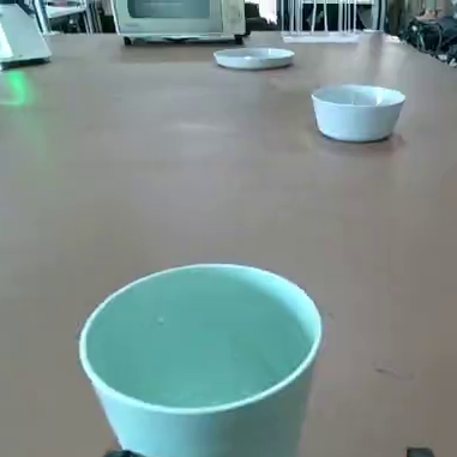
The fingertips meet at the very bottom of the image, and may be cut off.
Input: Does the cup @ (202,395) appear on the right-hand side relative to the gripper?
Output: no
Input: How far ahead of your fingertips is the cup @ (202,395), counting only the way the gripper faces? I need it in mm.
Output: roughly 44 mm
